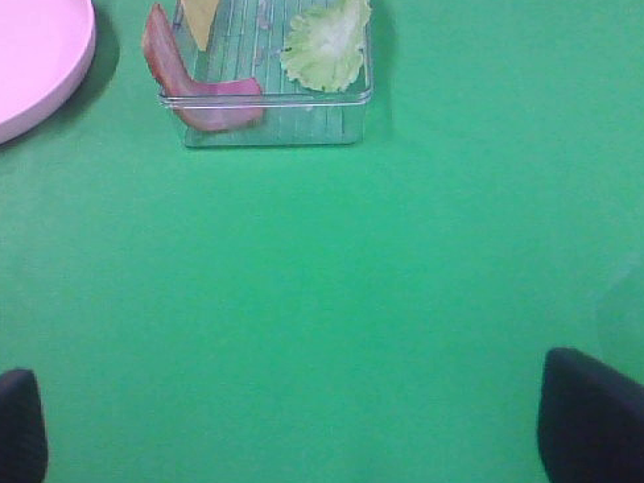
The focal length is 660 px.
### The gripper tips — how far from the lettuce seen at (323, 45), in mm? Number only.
406

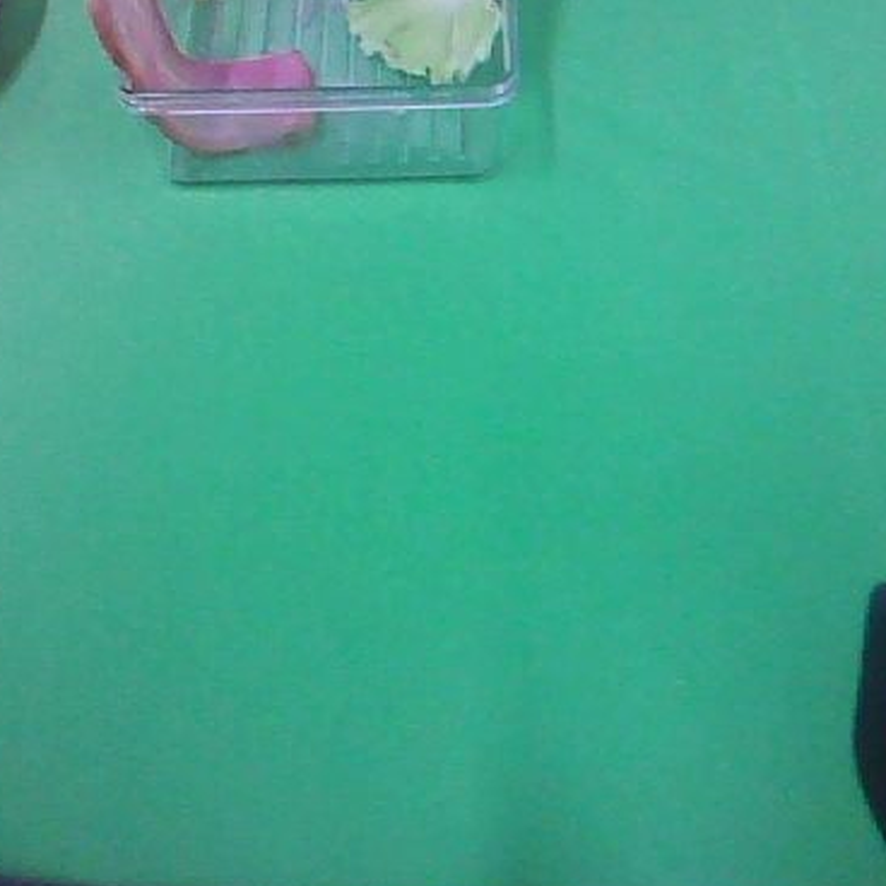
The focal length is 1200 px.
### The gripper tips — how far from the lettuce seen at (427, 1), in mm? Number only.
396

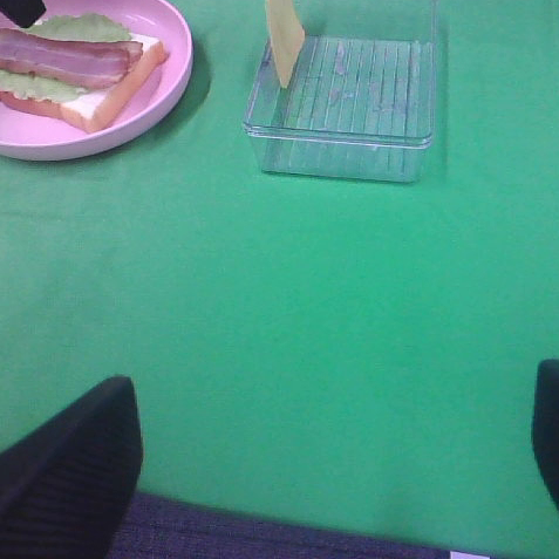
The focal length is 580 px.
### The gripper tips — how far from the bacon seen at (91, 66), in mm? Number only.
442

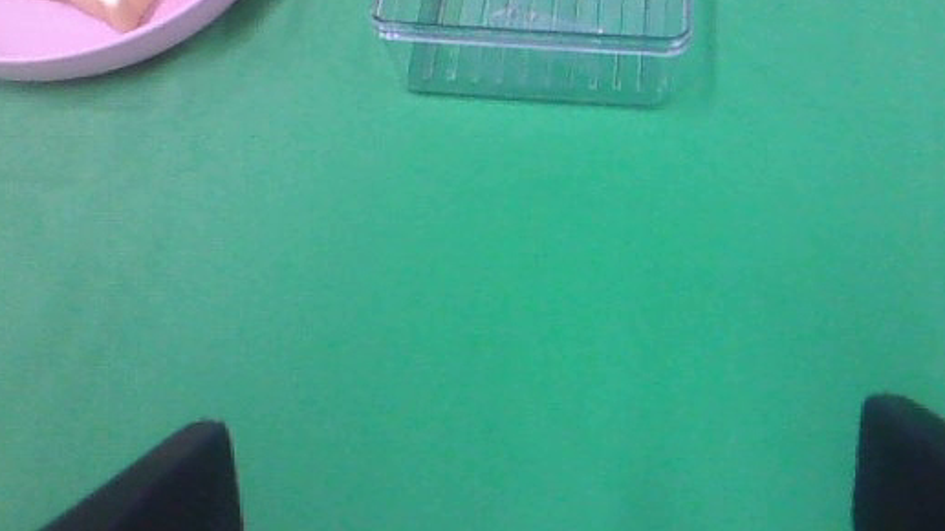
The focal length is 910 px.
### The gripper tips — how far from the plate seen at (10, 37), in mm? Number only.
417

